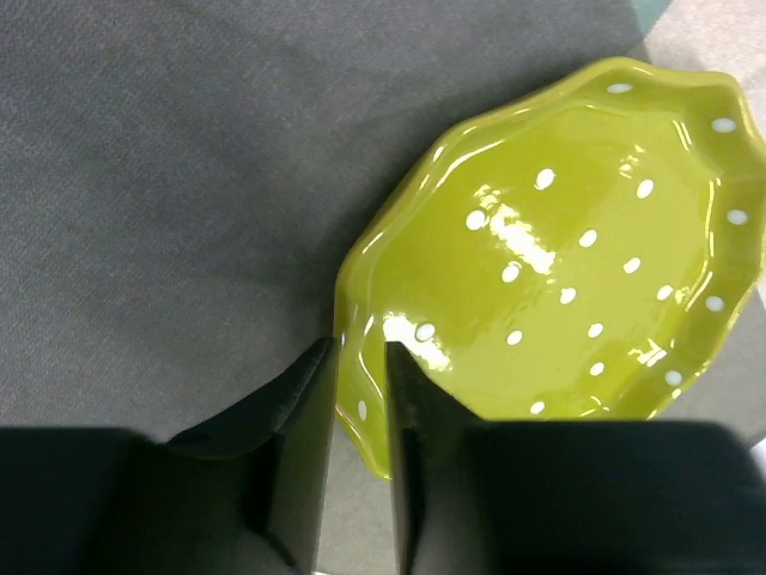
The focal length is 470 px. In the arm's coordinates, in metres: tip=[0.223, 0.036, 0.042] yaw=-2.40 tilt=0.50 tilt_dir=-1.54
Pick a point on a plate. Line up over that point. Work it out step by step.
Plate: at (563, 262)
Going straight down, the gripper lands at: (352, 333)
Offset right in the image ≈ 0.087 m
Offset up in the image ≈ 0.009 m
Image right, in the arm's axes = (cos(yaw), sin(yaw)) = (cos(-2.40), sin(-2.40)) = (-0.737, -0.675)
Image up, in the arm's axes = (-sin(yaw), cos(yaw)) = (0.675, -0.737)
Move = offset right · image right + offset up · image up = 0.087 · (-0.737, -0.675) + 0.009 · (0.675, -0.737) = (-0.058, -0.065) m
Target = tip + move = (0.223, 0.036) + (-0.058, -0.065) = (0.165, -0.029) m
Distance to move = √((-0.058)² + (-0.065)²) = 0.087 m
Lined up to begin with (within 0.02 m)? 0.087 ≥ 0.02, so no
